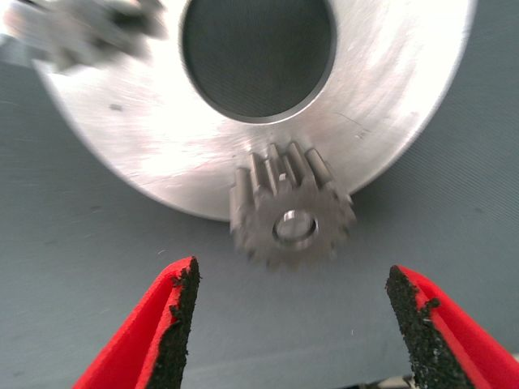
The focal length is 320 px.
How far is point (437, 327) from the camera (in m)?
0.071
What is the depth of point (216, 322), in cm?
17.8
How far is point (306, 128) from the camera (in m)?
0.115
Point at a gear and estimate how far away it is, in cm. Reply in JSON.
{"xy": [290, 215], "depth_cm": 9.8}
